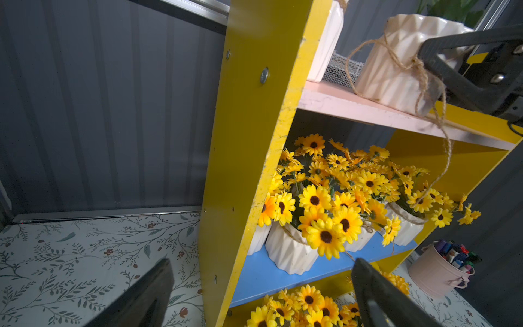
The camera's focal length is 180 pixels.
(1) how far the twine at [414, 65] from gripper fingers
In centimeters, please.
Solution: 22.5 cm away.
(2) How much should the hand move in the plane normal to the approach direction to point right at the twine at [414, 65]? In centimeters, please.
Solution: You'd move 15.2 cm right and 8.7 cm up.
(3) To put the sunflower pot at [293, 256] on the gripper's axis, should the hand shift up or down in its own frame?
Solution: The gripper should go down.
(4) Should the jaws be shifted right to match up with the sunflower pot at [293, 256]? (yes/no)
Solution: Yes.
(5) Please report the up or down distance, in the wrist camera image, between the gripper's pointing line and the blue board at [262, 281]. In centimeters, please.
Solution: 18.8 cm down in the tool frame.
